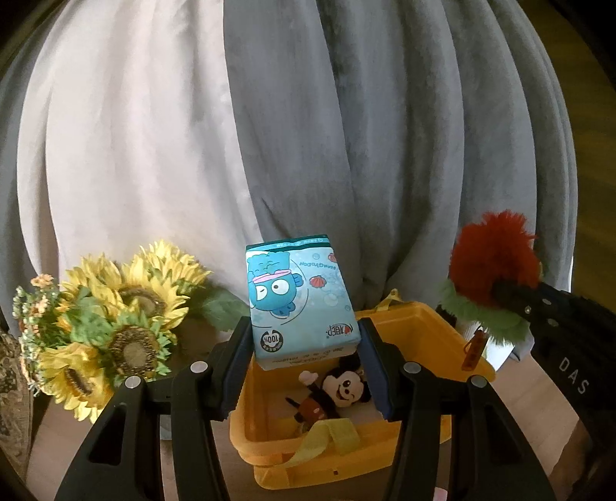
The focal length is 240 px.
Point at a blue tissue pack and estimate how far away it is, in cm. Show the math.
Position in the image: (300, 301)
Endpoints: (249, 309), (347, 293)
Apparent size = √((347 − 249)² + (309 − 293)²) = 99 px
Actual size ≈ 4.9 cm
Depth = focal length × actual size ÷ apparent size = 240 × 4.9 ÷ 99 = 11.9 cm
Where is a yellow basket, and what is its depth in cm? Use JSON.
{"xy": [424, 324], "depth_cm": 32.6}
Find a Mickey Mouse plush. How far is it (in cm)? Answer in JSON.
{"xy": [335, 391], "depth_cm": 29.1}
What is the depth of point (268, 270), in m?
0.126
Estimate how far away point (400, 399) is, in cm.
6.4
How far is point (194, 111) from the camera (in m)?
0.230
